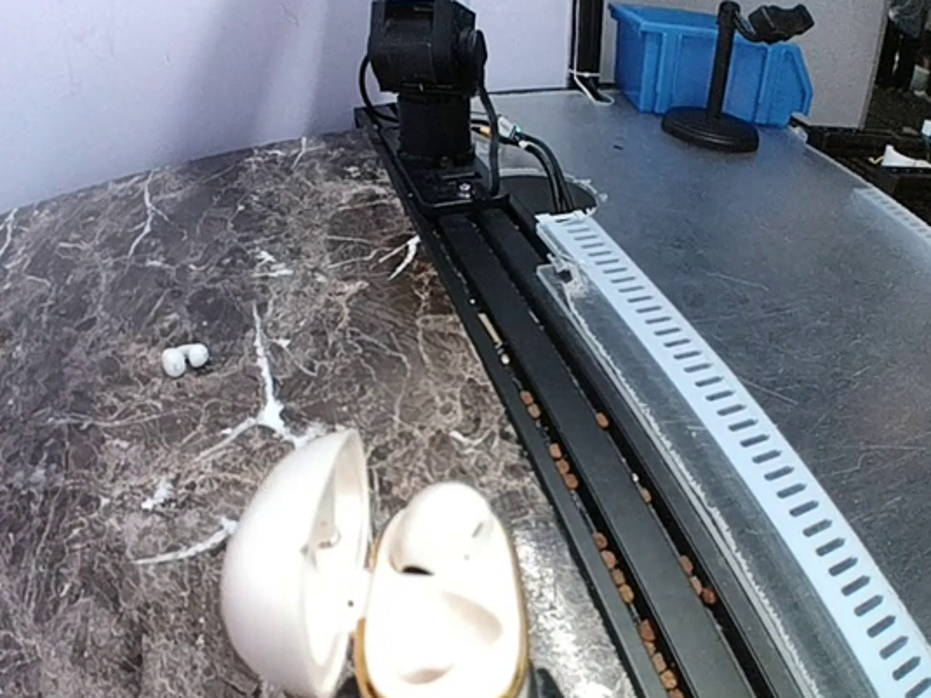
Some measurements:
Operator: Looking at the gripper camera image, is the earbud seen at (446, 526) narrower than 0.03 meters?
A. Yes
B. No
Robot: A
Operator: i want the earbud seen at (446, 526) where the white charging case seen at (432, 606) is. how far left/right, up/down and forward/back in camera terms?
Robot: 0.002 meters to the left, 0.009 meters down and 0.011 meters back.
